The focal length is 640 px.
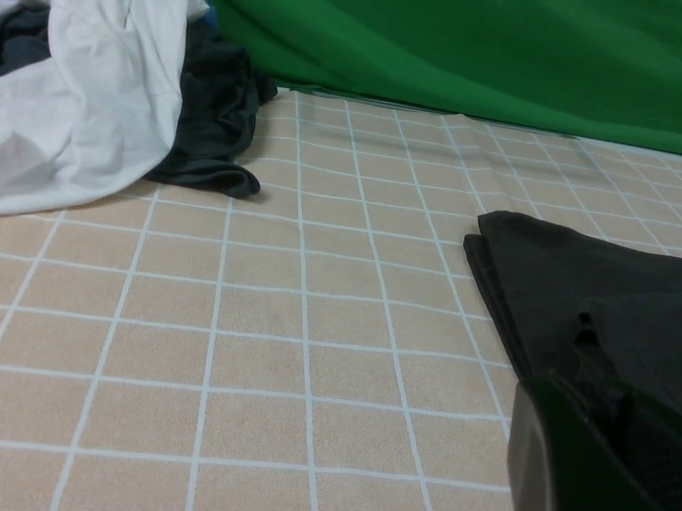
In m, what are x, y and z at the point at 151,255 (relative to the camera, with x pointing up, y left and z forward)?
(0.000, 0.108, 0.362)

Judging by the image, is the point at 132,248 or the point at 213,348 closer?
the point at 213,348

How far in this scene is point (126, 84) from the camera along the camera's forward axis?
0.423m

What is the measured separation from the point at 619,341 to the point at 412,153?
0.255 metres

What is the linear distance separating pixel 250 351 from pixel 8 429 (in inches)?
4.35

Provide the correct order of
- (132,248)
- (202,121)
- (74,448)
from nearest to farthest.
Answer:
(74,448)
(132,248)
(202,121)

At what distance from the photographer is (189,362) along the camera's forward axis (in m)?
0.302

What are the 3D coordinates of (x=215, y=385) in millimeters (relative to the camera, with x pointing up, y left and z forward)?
(-60, 58, 293)

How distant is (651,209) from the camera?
55.6cm

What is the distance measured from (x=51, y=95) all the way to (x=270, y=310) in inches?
8.17

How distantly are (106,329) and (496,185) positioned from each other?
339 mm

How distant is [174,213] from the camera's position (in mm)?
400

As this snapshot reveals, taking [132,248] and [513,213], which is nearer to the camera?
[132,248]

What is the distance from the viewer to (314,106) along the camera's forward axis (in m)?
0.588

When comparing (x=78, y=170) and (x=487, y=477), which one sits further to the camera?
(x=78, y=170)

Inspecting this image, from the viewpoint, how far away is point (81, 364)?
287mm

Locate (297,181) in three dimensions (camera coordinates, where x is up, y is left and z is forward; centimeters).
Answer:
(5.4, 3.2, 46.7)

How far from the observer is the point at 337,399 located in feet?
0.994

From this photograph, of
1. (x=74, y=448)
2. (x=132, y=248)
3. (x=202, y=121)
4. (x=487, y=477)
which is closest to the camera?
(x=74, y=448)

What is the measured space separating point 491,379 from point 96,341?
0.199 m

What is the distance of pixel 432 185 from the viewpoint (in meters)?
0.509

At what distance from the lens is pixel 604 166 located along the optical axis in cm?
61.7

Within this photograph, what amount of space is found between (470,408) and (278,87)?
1.315 feet
